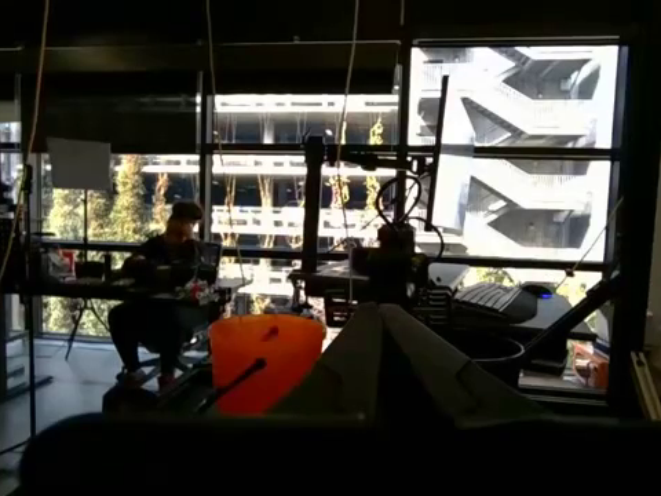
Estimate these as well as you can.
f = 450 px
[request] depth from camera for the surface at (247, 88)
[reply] Roughly 3289 millimeters.
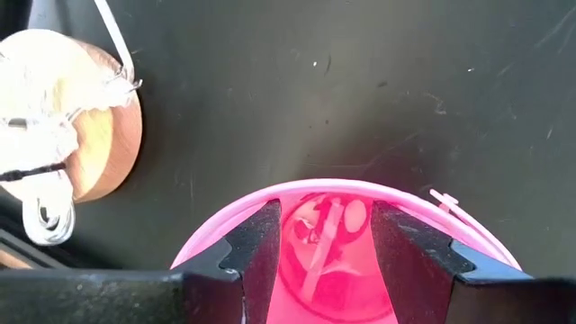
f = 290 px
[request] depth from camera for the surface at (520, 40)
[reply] Roughly 181 millimeters.
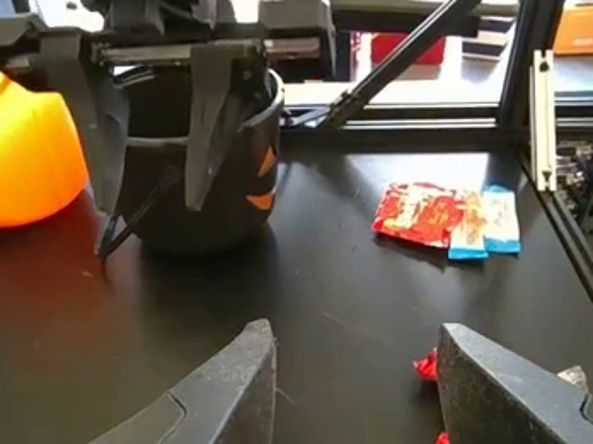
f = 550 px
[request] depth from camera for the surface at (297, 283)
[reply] Roughly 483 millimeters.
